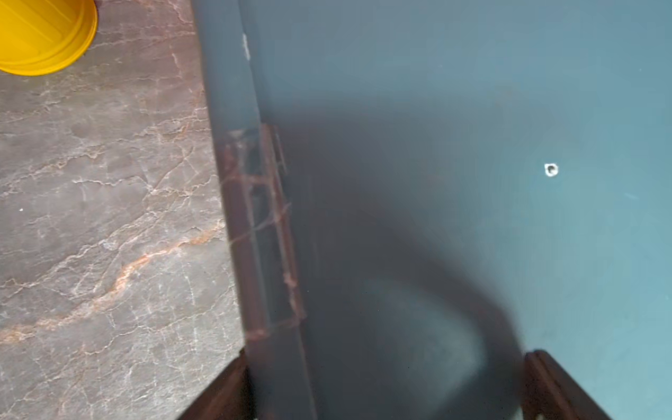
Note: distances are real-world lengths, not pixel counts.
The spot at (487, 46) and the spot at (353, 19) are 4.3 cm apart.
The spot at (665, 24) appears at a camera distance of 10.5 cm.
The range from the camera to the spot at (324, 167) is 9.8 cm.
